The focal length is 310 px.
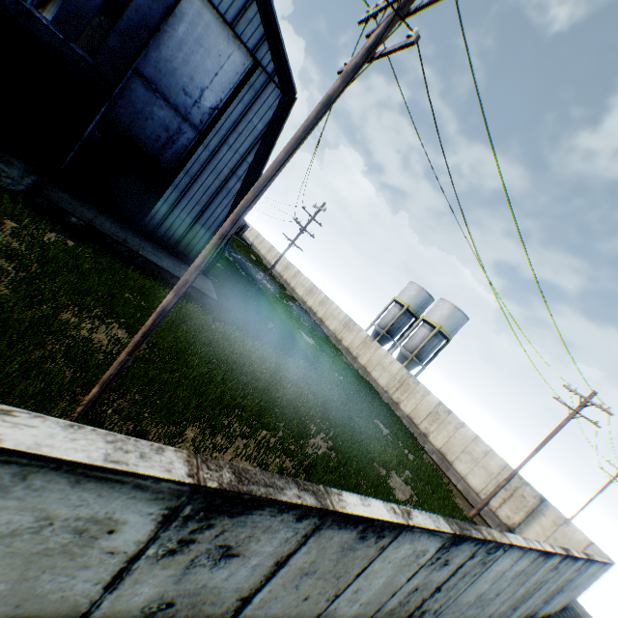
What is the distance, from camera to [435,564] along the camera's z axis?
13.4 feet

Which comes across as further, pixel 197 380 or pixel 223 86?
pixel 223 86

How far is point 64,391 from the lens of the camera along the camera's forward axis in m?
6.05

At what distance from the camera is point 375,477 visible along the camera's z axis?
12734 mm

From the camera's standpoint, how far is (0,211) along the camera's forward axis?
31.0 ft

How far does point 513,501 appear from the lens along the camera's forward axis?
19.3 metres

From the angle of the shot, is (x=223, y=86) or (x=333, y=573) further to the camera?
(x=223, y=86)

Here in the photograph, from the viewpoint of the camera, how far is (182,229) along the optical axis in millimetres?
17422

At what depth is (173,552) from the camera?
6.28ft

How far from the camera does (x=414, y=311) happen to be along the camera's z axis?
40594mm

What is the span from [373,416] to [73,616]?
2073 centimetres

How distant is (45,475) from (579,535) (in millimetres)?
25040

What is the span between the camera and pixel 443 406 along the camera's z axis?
25.1 meters

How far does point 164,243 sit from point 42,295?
9892 mm

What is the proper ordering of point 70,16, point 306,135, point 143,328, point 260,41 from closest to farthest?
point 306,135 < point 143,328 < point 70,16 < point 260,41

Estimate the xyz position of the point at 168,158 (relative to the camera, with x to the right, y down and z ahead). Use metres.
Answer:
(-7.15, -7.65, 15.73)

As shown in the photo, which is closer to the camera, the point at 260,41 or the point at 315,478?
the point at 315,478

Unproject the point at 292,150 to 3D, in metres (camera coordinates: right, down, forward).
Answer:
(-0.29, -2.72, 5.29)

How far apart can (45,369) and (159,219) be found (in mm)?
12555

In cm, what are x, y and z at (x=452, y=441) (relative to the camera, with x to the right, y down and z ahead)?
(1083, 1002, 2333)

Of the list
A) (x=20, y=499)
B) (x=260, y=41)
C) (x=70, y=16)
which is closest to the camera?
(x=20, y=499)

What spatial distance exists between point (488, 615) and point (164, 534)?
990 cm

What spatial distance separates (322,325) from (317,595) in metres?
37.5
